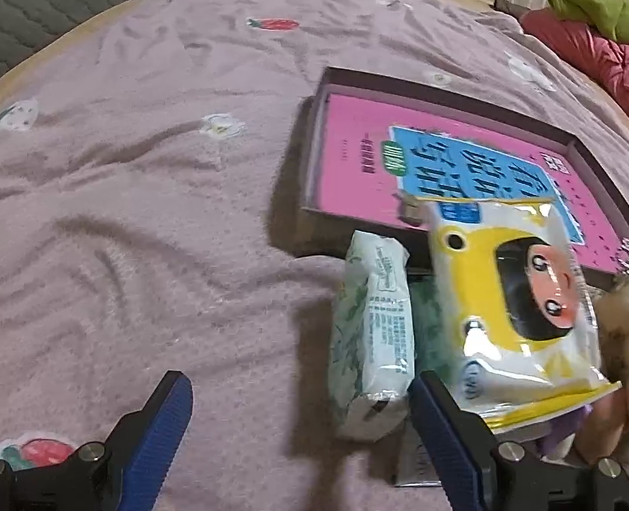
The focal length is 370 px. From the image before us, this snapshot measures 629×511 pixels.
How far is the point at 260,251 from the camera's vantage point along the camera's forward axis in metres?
0.19

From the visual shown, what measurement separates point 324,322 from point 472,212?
90 millimetres

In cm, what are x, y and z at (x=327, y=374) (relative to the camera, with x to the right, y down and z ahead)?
(0.6, 5.4, 16.2)

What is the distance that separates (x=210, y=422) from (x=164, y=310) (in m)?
0.06

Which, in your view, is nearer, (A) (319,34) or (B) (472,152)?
(B) (472,152)

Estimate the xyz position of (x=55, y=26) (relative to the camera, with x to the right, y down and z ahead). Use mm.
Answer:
(-426, -396, 415)

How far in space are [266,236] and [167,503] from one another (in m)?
0.15

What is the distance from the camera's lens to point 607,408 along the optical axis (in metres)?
0.13

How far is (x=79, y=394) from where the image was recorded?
0.453ft

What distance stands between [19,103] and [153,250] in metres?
0.26

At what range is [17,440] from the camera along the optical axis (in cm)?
11.0

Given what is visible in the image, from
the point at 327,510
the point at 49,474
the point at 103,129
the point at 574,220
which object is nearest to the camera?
the point at 49,474

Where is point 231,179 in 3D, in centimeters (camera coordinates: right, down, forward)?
(-5.5, -5.2, 24.1)

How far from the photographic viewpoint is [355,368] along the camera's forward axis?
0.12 m

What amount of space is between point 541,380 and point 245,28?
50.8 centimetres

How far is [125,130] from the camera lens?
250 mm

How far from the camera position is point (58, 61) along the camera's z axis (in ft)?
1.10

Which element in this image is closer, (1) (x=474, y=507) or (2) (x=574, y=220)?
(1) (x=474, y=507)

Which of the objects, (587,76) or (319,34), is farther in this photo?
(587,76)

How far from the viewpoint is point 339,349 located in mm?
145

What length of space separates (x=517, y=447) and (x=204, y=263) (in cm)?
15.7

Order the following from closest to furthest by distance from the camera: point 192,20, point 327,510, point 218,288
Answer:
point 327,510 → point 218,288 → point 192,20

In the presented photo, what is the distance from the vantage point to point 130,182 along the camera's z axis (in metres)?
0.23
